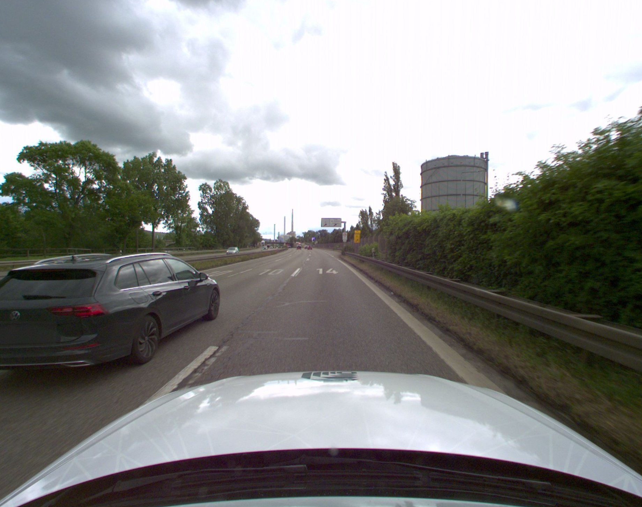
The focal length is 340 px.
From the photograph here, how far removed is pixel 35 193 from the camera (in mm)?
39217

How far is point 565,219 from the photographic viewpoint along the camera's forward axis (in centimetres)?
482

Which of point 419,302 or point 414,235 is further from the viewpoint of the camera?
point 414,235

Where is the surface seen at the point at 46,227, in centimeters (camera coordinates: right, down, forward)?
(-3297, -312, 4107)

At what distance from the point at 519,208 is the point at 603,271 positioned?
1.35 m

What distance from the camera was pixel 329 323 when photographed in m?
6.81

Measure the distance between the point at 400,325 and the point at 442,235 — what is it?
13.6 feet

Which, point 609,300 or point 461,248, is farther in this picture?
point 461,248

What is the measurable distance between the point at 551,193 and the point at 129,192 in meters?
50.3

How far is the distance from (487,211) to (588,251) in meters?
2.80

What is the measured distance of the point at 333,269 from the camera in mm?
20295

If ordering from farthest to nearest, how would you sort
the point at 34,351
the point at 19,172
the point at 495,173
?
the point at 19,172
the point at 495,173
the point at 34,351

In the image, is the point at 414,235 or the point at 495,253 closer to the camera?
the point at 495,253

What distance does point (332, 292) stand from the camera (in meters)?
10.9

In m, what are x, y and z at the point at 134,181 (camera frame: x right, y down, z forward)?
(-31.02, -11.81, 56.50)

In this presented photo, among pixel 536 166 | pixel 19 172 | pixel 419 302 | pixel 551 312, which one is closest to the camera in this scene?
pixel 551 312

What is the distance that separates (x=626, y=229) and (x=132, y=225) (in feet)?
164

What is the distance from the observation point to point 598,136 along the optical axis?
4117mm

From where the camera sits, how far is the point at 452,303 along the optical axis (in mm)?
7051

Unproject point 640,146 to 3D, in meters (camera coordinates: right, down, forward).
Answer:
(3.51, -1.16, 3.65)

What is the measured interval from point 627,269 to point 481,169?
100ft

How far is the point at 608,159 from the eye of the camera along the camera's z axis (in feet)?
12.9

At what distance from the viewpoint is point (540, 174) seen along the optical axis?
4.83 meters
